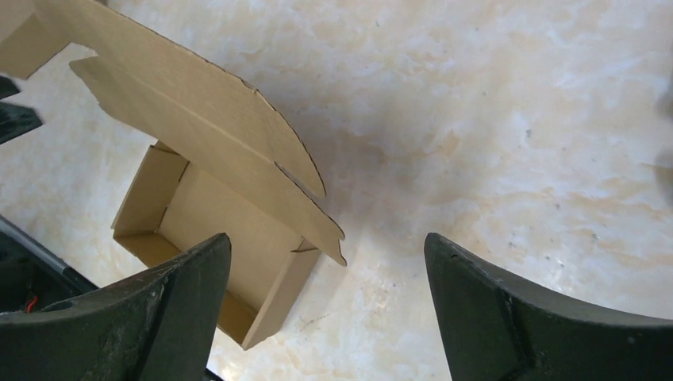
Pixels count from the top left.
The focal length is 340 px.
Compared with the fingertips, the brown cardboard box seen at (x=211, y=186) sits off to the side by 12.4 centimeters left.
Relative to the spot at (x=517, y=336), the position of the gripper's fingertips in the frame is higher.
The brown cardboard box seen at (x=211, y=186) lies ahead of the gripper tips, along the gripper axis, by 15.1 centimeters.
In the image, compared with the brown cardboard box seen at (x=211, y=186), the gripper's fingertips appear lower.
